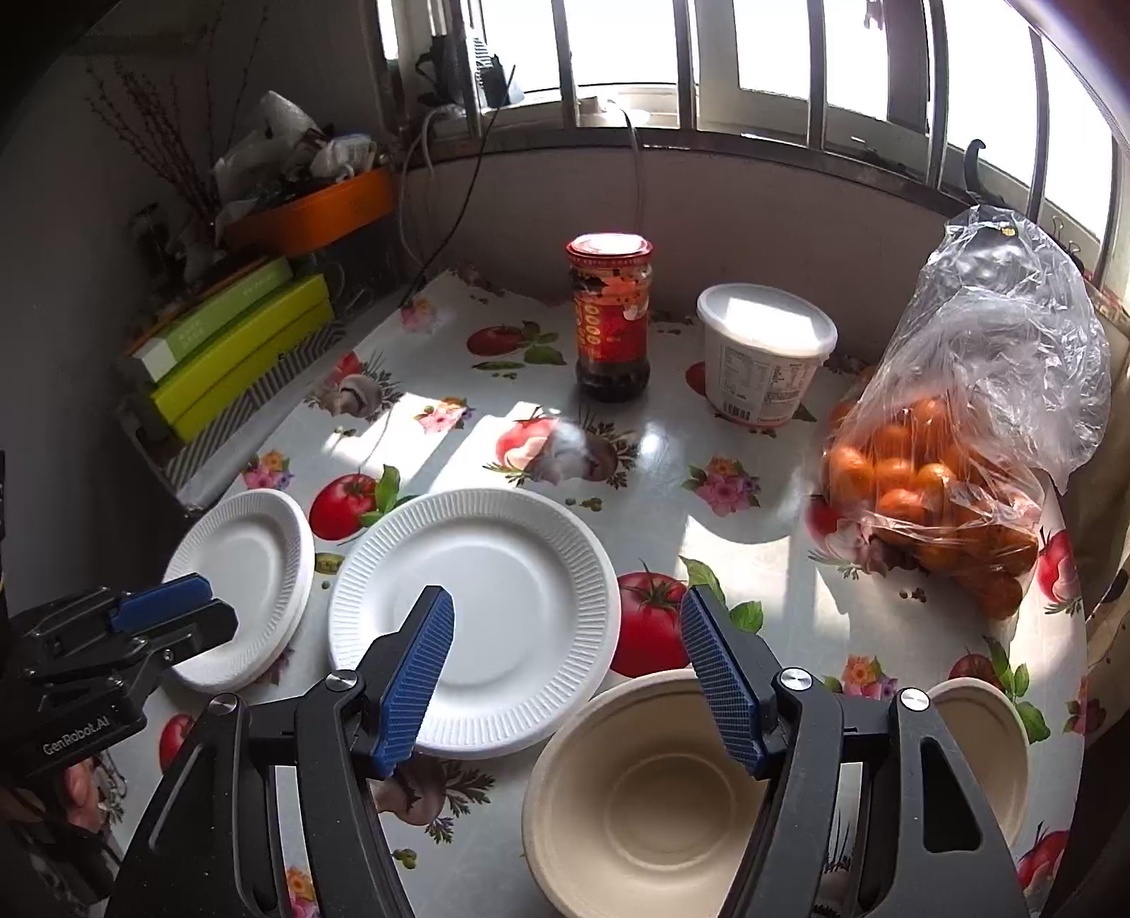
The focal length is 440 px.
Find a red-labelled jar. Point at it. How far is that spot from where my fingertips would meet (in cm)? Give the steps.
Where the fingertips would meet: pixel (567, 600), depth ≈ 12.9 cm
Red-labelled jar: pixel (609, 272), depth ≈ 28.8 cm
Forward = object depth - fingertip depth = 28.8 - 12.9 = 15.9 cm
Right of the fingertips ≈ 3.2 cm
Down from the fingertips ≈ -18.7 cm
Distance = √(forward² + right² + down²) = √(15.9² + 3.2² + (-18.7)²) = 24.8 cm
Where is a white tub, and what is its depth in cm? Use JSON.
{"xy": [767, 339], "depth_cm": 27.8}
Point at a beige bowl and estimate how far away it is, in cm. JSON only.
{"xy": [637, 808], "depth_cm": 16.8}
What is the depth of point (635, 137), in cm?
36.9
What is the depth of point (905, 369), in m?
0.210
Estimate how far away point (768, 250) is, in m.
0.394
